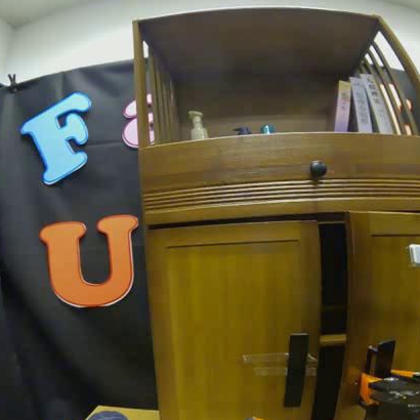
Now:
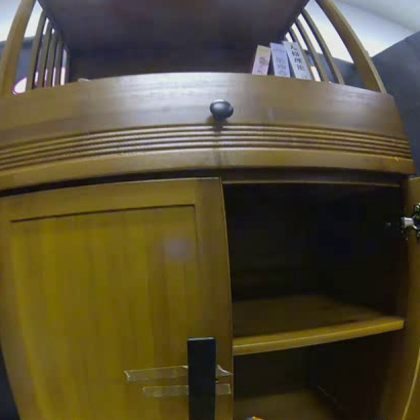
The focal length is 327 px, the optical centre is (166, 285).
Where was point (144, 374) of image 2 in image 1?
[257, 358]
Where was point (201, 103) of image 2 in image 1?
[302, 162]
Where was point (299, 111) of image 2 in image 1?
[375, 164]
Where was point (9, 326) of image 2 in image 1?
[162, 325]
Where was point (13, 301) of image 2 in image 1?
[167, 307]
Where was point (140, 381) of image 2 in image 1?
[253, 363]
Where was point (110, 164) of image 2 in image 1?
[238, 209]
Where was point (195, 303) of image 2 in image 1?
[296, 309]
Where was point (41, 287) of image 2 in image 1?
[189, 295]
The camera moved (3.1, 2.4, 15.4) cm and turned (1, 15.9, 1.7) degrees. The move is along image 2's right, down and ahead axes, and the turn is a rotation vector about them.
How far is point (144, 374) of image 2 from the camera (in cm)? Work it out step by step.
Same point in image 1: (257, 358)
Lens distortion: too large to triangulate
Depth ≈ 35.3 cm
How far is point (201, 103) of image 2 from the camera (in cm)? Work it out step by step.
Same point in image 1: (302, 162)
Lens distortion: too large to triangulate
Depth ≈ 31.2 cm
